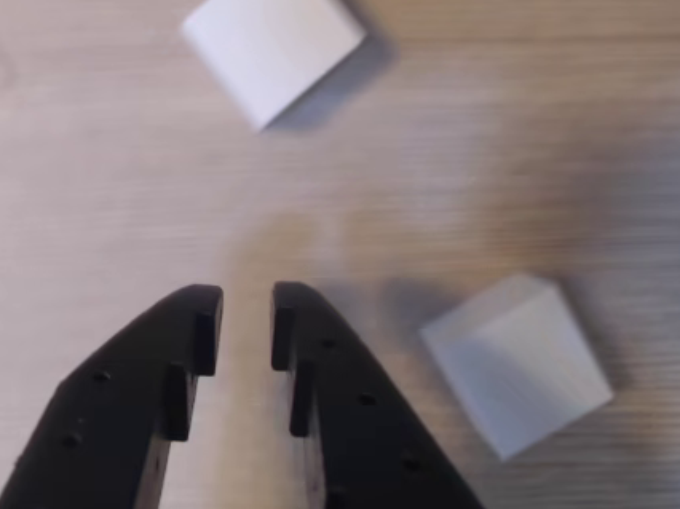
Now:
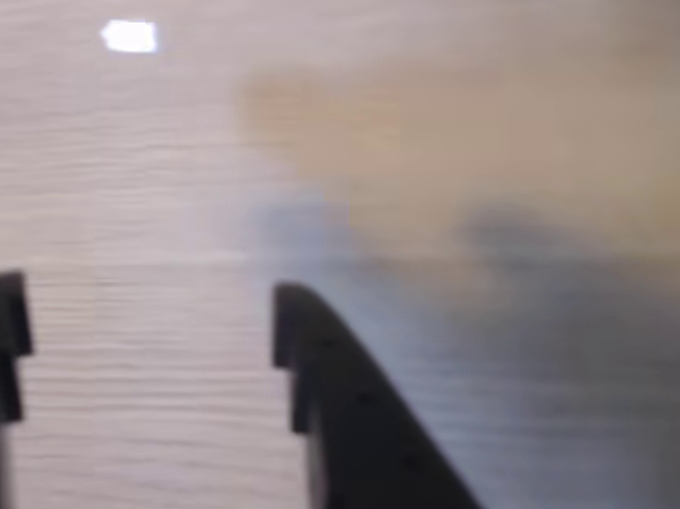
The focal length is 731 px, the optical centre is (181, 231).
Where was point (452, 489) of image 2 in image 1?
on the gripper
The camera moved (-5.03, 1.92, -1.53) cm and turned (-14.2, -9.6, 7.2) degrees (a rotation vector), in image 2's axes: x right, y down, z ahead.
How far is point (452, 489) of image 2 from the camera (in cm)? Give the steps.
In image 1: it moves with the camera, so can't triangulate
Depth ≈ 7.6 cm
